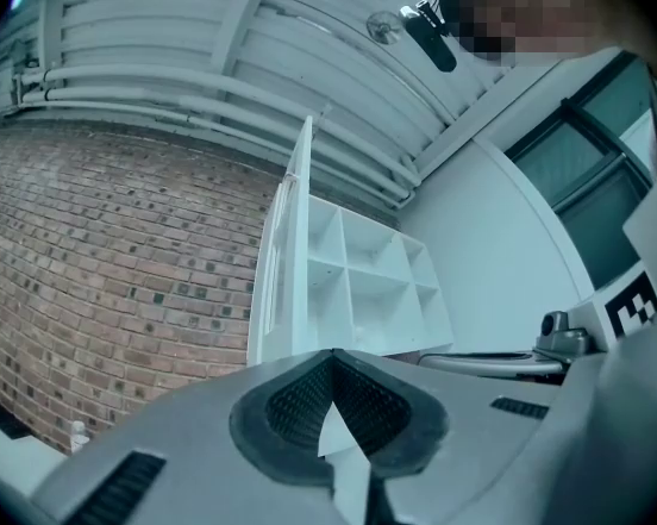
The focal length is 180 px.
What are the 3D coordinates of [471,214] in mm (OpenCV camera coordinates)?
(1073, -362, 1120)

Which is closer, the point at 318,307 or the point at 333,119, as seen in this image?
the point at 318,307

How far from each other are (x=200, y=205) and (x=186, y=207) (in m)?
0.071

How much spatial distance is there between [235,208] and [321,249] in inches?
20.03

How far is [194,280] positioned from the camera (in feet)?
2.046

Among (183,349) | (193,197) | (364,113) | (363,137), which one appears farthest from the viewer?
(363,137)

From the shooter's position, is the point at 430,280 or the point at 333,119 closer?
the point at 430,280

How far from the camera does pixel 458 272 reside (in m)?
1.157

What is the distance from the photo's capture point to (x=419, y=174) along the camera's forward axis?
147.0cm

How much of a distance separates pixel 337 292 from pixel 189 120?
134.2cm

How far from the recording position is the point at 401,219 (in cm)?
174.9

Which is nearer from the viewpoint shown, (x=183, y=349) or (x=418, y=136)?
(x=183, y=349)

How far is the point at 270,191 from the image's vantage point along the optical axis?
1055 mm

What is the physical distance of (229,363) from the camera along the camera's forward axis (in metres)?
0.566

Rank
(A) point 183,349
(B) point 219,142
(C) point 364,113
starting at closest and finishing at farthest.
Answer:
(A) point 183,349, (B) point 219,142, (C) point 364,113

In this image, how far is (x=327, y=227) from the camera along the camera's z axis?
0.854m

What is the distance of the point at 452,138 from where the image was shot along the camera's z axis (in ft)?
3.883

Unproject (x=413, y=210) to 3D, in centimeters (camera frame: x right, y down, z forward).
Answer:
(83.1, -51.5, 163.1)

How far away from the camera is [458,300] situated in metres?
1.117

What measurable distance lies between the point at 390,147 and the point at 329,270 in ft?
4.795

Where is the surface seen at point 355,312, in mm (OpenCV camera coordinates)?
(134, 251, 874)

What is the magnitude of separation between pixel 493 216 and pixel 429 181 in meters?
0.719

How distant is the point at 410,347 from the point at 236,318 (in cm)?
77.5
